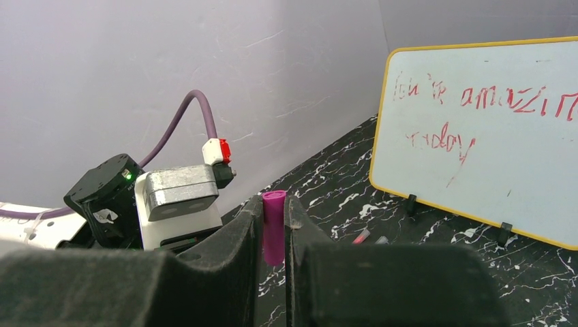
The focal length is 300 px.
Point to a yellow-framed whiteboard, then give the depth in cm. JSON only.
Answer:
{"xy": [491, 130], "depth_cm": 45.7}

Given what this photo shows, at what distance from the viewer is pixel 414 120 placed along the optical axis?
1.781 ft

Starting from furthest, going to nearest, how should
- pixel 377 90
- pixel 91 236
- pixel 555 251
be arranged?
pixel 377 90 > pixel 555 251 > pixel 91 236

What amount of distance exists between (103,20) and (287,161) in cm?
50.9

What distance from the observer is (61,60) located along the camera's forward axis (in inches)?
21.07

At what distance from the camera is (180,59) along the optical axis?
0.62 m

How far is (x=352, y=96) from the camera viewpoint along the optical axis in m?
0.83

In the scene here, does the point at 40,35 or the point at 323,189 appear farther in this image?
the point at 323,189

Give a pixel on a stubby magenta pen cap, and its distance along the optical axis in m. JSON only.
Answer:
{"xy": [275, 205], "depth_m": 0.142}

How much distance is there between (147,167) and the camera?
0.68 meters

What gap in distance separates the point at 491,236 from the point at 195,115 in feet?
2.05

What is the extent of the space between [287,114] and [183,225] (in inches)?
23.61

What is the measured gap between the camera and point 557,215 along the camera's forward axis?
1.333 ft

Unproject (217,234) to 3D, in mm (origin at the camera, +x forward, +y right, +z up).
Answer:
(94, -23, -22)

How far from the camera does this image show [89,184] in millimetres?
243

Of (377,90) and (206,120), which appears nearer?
(206,120)

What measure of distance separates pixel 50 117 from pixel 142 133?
164 millimetres

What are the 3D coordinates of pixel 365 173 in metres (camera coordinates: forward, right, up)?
(0.691, 0.178, -0.016)

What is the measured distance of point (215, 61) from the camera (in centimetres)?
64.7
